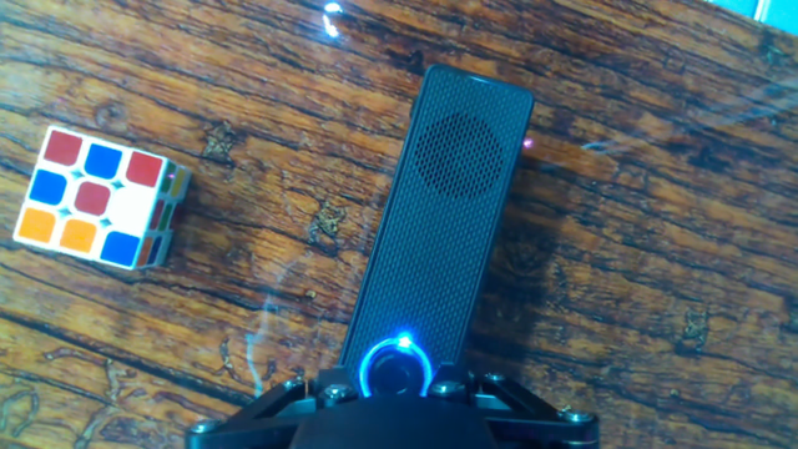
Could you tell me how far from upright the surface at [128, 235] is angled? approximately 88°
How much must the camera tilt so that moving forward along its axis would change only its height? approximately 8°
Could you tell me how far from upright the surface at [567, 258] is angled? approximately 90°
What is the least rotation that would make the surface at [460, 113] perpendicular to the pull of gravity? approximately 9°
